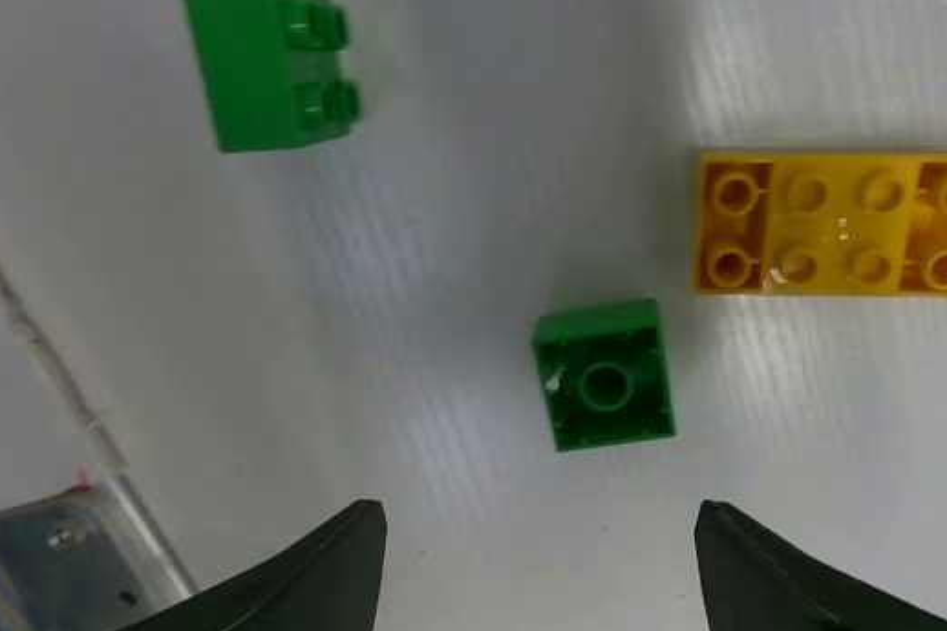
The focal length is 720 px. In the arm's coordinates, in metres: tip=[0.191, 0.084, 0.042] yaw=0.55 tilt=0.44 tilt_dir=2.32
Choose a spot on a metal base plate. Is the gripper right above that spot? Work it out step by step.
Metal base plate: at (28, 578)
Where the gripper would land: (554, 436)
Error right in the picture ~ -0.157 m
Error up in the picture ~ -0.051 m
Picture right, in the arm's axes = (cos(yaw), sin(yaw)) = (cos(0.55), sin(0.55)) = (0.853, 0.523)
Picture up, in the arm's axes = (-sin(yaw), cos(yaw)) = (-0.523, 0.853)
Move = error right * picture right + error up * picture up = -0.157 * (0.853, 0.523) + (-0.051) * (-0.523, 0.853) = (-0.107, -0.126) m
Target = tip + move = (0.191, 0.084) + (-0.107, -0.126) = (0.084, -0.042) m
Length of the move = sqrt((-0.107)**2 + (-0.126)**2) = 0.165 m
Lined up (within 0.02 m)? 0.165 >= 0.02, so no
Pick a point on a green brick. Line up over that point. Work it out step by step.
Green brick: at (604, 375)
Where the gripper would land: (554, 436)
Error right in the picture ~ 0.012 m
Error up in the picture ~ 0.015 m
Picture right, in the arm's axes = (cos(yaw), sin(yaw)) = (cos(0.55), sin(0.55)) = (0.853, 0.523)
Picture up, in the arm's axes = (-sin(yaw), cos(yaw)) = (-0.523, 0.853)
Move = error right * picture right + error up * picture up = 0.012 * (0.853, 0.523) + 0.015 * (-0.523, 0.853) = (0.002, 0.019) m
Target = tip + move = (0.191, 0.084) + (0.002, 0.019) = (0.193, 0.103) m
Length of the move = sqrt(0.002**2 + 0.019**2) = 0.019 m
Lined up already (within 0.02 m)? 0.019 < 0.02, so yes
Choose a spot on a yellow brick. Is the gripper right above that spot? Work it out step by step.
Yellow brick: at (845, 222)
Where the gripper would land: (554, 436)
Error right in the picture ~ 0.065 m
Error up in the picture ~ 0.054 m
Picture right, in the arm's axes = (cos(yaw), sin(yaw)) = (cos(0.55), sin(0.55)) = (0.853, 0.523)
Picture up, in the arm's axes = (-sin(yaw), cos(yaw)) = (-0.523, 0.853)
Move = error right * picture right + error up * picture up = 0.065 * (0.853, 0.523) + 0.054 * (-0.523, 0.853) = (0.027, 0.080) m
Target = tip + move = (0.191, 0.084) + (0.027, 0.080) = (0.218, 0.164) m
Length of the move = sqrt(0.027**2 + 0.080**2) = 0.084 m
Lined up (within 0.02 m)? 0.084 >= 0.02, so no
